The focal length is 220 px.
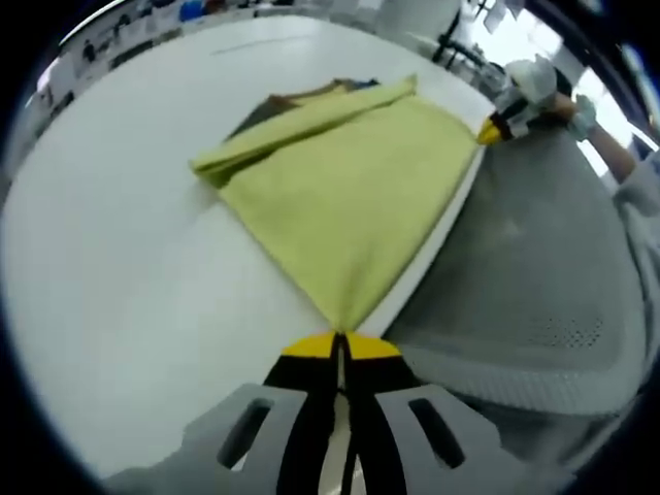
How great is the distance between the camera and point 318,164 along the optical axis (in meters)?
0.180

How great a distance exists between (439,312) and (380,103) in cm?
26.9

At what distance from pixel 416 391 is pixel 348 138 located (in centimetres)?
21.5

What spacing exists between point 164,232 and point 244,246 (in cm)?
6.9

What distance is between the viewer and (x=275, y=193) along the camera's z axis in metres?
0.158

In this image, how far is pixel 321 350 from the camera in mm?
93

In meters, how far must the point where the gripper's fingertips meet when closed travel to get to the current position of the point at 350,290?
0.025

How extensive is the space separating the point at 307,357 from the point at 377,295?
0.226 ft

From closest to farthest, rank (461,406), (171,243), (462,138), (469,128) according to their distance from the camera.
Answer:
(461,406) < (171,243) < (462,138) < (469,128)

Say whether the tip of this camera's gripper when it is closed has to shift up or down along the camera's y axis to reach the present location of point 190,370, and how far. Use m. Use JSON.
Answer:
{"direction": "down", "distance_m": 0.028}

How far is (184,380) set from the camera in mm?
89

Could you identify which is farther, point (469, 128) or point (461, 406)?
point (469, 128)

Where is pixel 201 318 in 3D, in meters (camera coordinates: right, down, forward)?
(-0.084, 0.047, 0.110)

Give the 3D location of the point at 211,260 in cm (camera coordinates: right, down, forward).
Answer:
(-8.4, 1.2, 12.8)

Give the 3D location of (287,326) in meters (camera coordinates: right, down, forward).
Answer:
(-0.031, 0.051, 0.122)

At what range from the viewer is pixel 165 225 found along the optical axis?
0.419 ft

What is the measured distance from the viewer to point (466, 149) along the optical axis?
0.269 meters

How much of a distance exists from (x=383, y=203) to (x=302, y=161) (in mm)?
77

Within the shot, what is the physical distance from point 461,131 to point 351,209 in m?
0.285

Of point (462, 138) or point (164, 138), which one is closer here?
point (164, 138)

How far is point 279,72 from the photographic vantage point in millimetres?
263

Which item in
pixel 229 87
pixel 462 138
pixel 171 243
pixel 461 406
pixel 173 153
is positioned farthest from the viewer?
pixel 462 138

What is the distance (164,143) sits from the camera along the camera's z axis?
0.159m

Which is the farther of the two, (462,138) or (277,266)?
(462,138)

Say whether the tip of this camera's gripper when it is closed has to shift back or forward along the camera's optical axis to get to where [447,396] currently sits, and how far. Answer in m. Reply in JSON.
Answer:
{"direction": "back", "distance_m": 0.071}

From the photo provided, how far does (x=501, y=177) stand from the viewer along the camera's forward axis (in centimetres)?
27.3

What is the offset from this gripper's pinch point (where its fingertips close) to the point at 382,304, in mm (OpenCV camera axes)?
(31, -9, 16)
